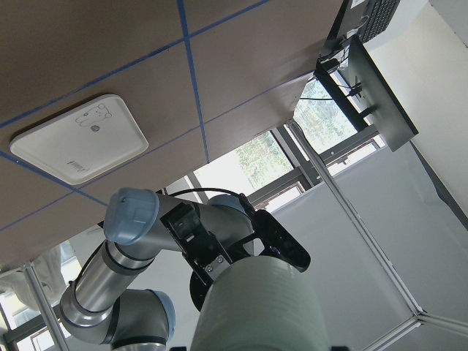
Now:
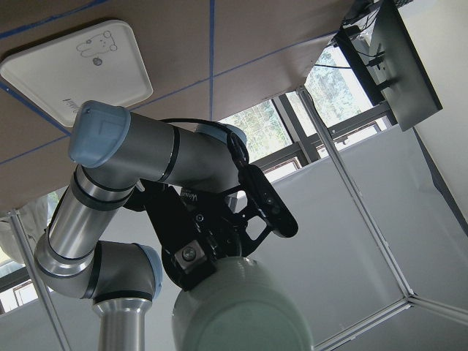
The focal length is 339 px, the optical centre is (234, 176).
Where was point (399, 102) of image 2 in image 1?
[382, 126]
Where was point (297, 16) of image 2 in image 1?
[273, 64]
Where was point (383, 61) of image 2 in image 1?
[362, 90]
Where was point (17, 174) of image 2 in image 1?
[30, 230]
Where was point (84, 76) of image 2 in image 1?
[84, 141]
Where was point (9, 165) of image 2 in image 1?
[23, 224]
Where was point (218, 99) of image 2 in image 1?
[211, 141]
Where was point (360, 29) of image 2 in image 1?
[339, 61]
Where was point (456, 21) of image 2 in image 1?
[436, 38]
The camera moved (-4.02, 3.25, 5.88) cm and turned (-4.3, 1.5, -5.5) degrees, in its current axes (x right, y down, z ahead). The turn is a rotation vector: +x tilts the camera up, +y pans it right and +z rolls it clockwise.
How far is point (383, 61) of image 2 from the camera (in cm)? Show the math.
In image 1: (362, 90)
Lens distortion: small
Without the rotation = (362, 90) rotated by (4.3, -1.5, 5.5) degrees = (363, 76)
Parallax in x = 363 - 383 = -20 px
Pixels from centre = 363 - 234 = 129 px
Depth = (focal length * move right - pixels from centre * move ahead) / parallax = (339 * (-4.02) - 129 * 5.88) / (-20) = (-1362.78 - 758.52) / (-20) = -2121.3 / (-20) = 106.1 cm
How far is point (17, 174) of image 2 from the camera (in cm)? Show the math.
In image 1: (30, 230)
Lens distortion: small
Without the rotation = (30, 230) rotated by (4.3, -1.5, 5.5) degrees = (16, 185)
Parallax in y = 185 - 174 = 11 px
Pixels from centre = 185 - 176 = 9 px
Depth = (focal length * move down - pixels from centre * move ahead) / parallax = (339 * 3.25 - 9 * 5.88) / 11 = (1101.75 - 52.92) / 11 = 1048.83 / 11 = 95.3 cm
